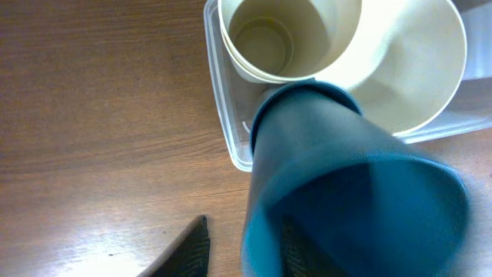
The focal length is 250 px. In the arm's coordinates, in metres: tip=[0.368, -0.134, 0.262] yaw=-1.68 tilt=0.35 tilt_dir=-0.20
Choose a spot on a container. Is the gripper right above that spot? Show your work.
Container: pixel (465, 118)
Going straight down, the gripper lands at: (239, 151)
Offset right in the image ≈ 0.264 m
Offset up in the image ≈ 0.040 m
Image right, in the arm's axes = (cos(yaw), sin(yaw)) = (cos(-1.68), sin(-1.68)) = (-0.109, -0.994)
Image up, in the arm's axes = (-sin(yaw), cos(yaw)) = (0.994, -0.109)
Move = offset right × image right + offset up × image up = 0.264 × (-0.109, -0.994) + 0.040 × (0.994, -0.109) = (0.011, -0.267) m
New position = tip + move = (0.368, -0.134) + (0.011, -0.267) = (0.379, -0.401) m
Length of the move = √(0.011² + (-0.267)²) = 0.267 m
Lined up (within 0.02 m)? 0.267 ≥ 0.02, so no
